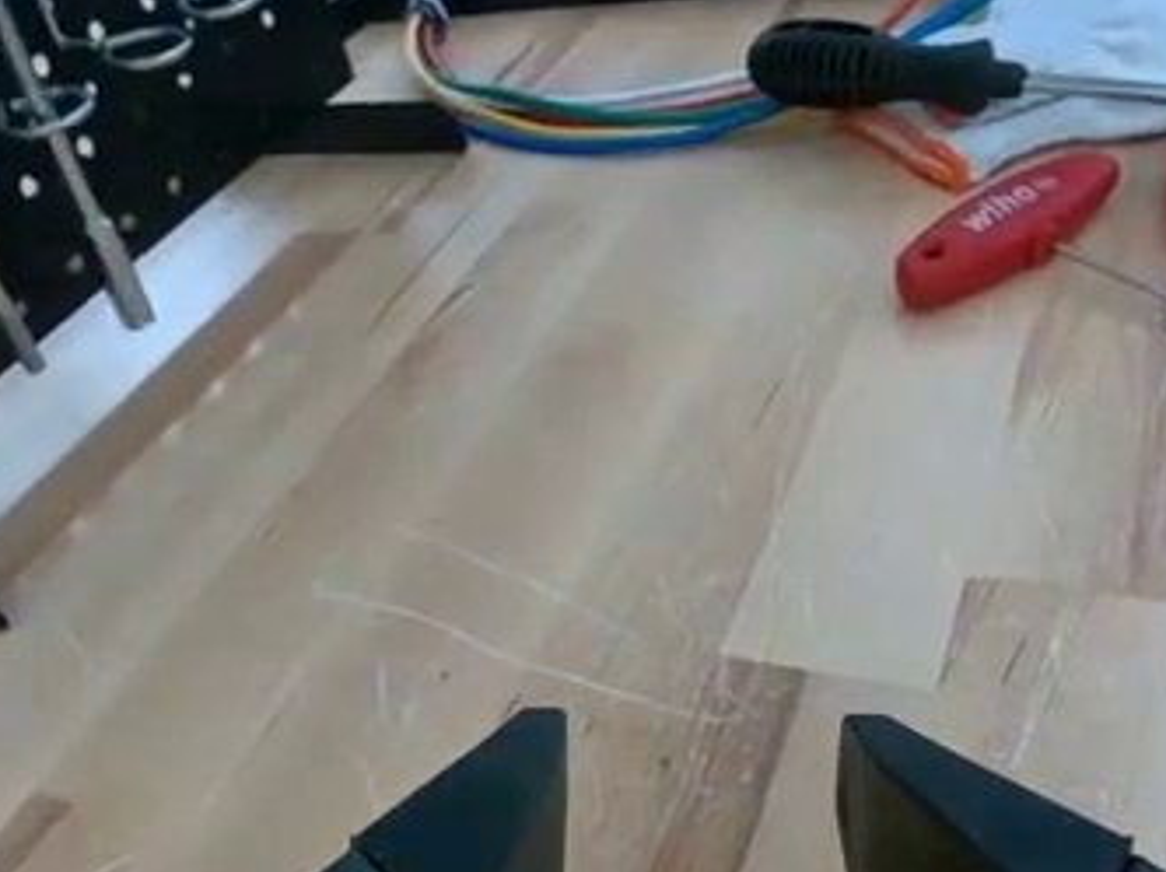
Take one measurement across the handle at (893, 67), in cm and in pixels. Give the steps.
True span ≈ 9.1 cm
Endpoints: (747, 61), (1023, 73)
Span in pixels = √((1023 - 747)² + (73 - 61)²) = 276 px
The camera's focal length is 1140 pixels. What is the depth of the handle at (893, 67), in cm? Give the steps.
Depth = focal length · true span / span in pixels = 1140 · 9.1 / 276 = 37.6 cm
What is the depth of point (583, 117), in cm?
42.6
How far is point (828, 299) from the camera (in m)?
0.319
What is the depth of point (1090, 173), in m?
0.315
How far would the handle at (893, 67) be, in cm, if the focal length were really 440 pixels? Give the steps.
Depth = focal length · true span / span in pixels = 440 · 9.1 / 276 = 14.5 cm
